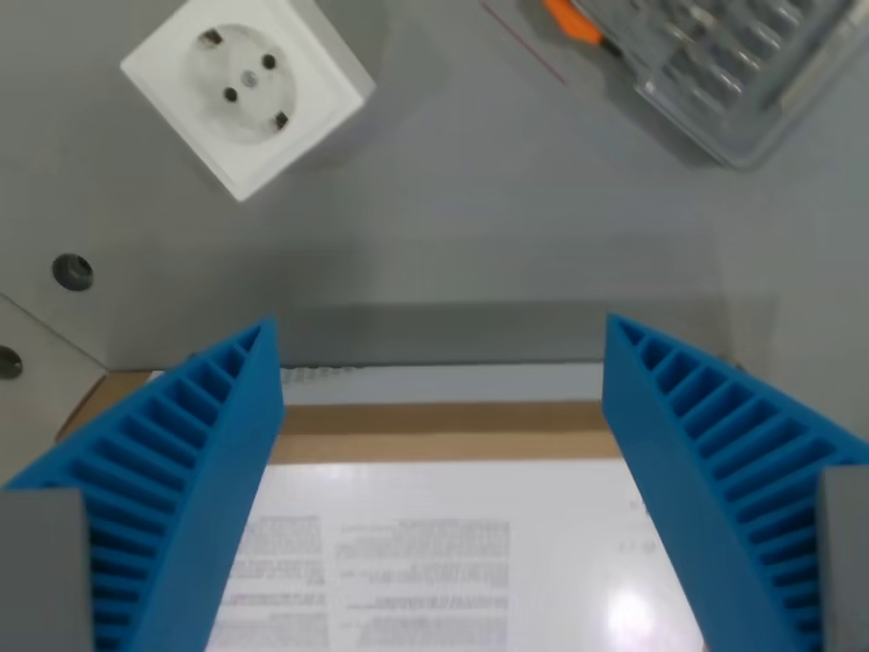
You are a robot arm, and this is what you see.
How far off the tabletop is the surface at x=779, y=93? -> Roughly 22 millimeters
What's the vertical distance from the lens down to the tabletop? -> Roughly 346 millimeters
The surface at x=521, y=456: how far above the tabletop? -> Roughly 61 millimeters
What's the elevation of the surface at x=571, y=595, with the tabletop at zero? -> Roughly 63 millimeters
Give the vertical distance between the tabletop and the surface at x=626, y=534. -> Roughly 62 millimeters
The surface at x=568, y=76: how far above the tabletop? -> Roughly 0 millimeters
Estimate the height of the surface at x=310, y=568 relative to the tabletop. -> Roughly 63 millimeters
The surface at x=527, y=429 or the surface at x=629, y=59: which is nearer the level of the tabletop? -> The surface at x=629, y=59
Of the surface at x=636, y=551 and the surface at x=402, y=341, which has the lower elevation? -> The surface at x=402, y=341
